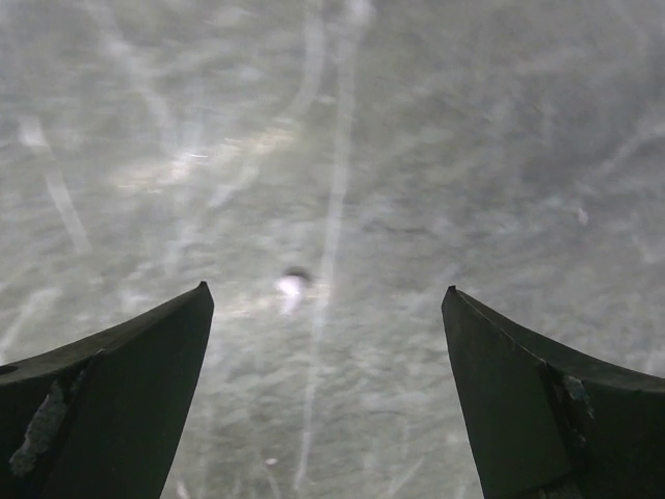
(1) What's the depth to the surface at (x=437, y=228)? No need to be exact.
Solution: about 266 mm
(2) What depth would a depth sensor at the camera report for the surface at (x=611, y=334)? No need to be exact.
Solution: about 273 mm
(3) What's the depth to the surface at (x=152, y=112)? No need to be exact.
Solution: about 265 mm
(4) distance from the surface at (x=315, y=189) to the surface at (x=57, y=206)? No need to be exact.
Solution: about 186 mm
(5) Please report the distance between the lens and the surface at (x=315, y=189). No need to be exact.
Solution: about 268 mm
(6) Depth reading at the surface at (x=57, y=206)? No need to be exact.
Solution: about 288 mm
